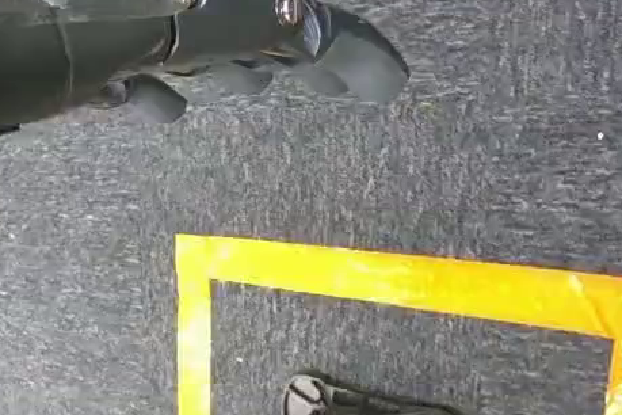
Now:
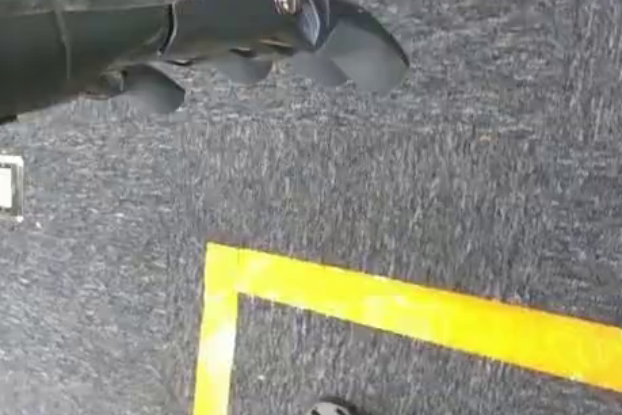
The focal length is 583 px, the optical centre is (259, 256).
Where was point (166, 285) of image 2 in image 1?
[140, 280]
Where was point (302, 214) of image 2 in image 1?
[263, 196]
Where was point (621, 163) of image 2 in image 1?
[551, 114]
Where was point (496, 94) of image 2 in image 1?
[431, 61]
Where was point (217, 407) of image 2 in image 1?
[200, 394]
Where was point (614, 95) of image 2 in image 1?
[538, 51]
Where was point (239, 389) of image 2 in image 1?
[219, 374]
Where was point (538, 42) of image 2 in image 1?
[465, 8]
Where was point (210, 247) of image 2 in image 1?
[179, 238]
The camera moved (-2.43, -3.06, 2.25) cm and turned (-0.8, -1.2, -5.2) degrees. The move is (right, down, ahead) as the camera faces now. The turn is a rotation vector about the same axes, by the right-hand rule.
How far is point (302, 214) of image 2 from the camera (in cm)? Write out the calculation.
In image 1: (263, 196)
Lens distortion: small
With the camera's turn undone = (263, 196) rotated by (0.8, 1.2, 5.2) degrees = (281, 189)
Disparity in y = 189 - 214 = -25 px
Pixels from centre = 189 - 256 = -67 px
Depth = (focal length * move down - pixels from centre * move ahead) / disparity = (583 * (-3.06) - (-67) * 2.25) / (-25) = (-1783.98 - (-150.75)) / (-25) = -1633.23 / (-25) = 65.3 cm
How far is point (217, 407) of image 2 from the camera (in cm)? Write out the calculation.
In image 1: (200, 394)
Lens distortion: small
With the camera's turn undone = (200, 394) rotated by (0.8, 1.2, 5.2) degrees = (201, 380)
Disparity in y = 380 - 407 = -27 px
Pixels from centre = 380 - 256 = 124 px
Depth = (focal length * move down - pixels from centre * move ahead) / disparity = (583 * (-3.06) - 124 * 2.25) / (-27) = (-1783.98 - 279) / (-27) = -2062.98 / (-27) = 76.4 cm
